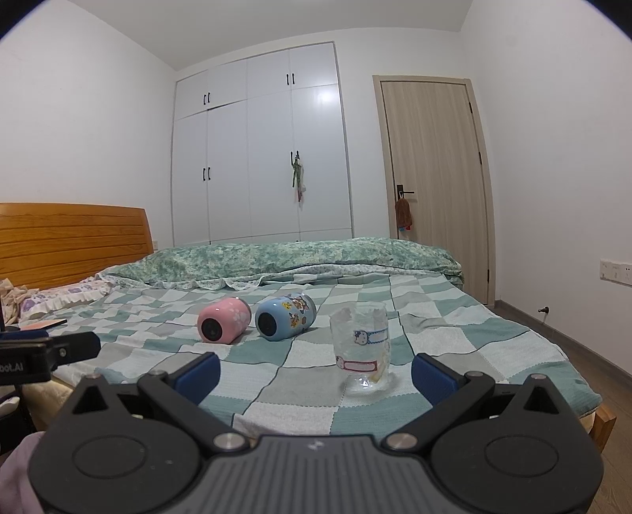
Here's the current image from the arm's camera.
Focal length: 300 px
| grip width for the pink cup | 0.08 m |
| the white wardrobe observed depth | 2.31 m |
| measured depth of the pink cup | 0.52 m |
